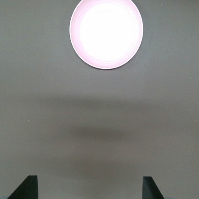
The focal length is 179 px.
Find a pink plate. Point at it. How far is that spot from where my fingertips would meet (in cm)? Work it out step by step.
Where the fingertips would meet: pixel (90, 179), depth ~ 16.4 cm
Pink plate: pixel (105, 32), depth ~ 49.3 cm
Forward = object depth - fingertip depth = 49.3 - 16.4 = 32.9 cm
Right of the fingertips ~ 2.1 cm
Down from the fingertips ~ -28.3 cm
Straight-line distance = sqrt(forward**2 + right**2 + down**2) = sqrt(32.9**2 + 2.1**2 + (-28.3)**2) = 43.4 cm
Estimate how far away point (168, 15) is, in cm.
48.4
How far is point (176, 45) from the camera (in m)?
0.50
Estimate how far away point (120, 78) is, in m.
0.53
